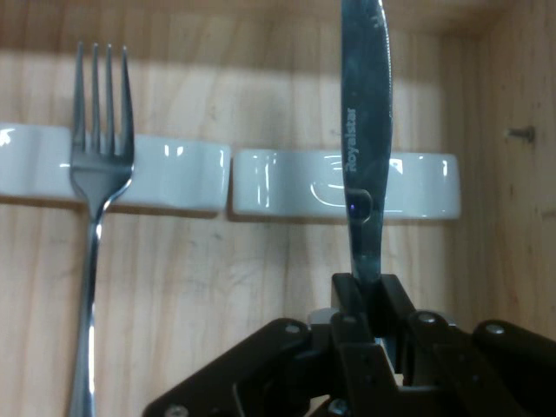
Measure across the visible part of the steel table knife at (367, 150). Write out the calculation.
True size ~ 1.5 cm
Edge pixels: (341, 150), (390, 150)
Size in pixels = 390 - 341 = 49 px
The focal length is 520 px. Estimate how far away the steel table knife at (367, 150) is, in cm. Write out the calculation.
Distance from the camera = focal length * true size / size in pixels = 520 * 1.5 / 49 = 15.9 cm
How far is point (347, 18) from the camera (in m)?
0.160
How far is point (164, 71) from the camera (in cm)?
26.9
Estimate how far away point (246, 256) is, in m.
0.258
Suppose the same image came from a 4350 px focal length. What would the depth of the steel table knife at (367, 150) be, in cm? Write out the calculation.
Distance from the camera = focal length * true size / size in pixels = 4350 * 1.5 / 49 = 133.2 cm
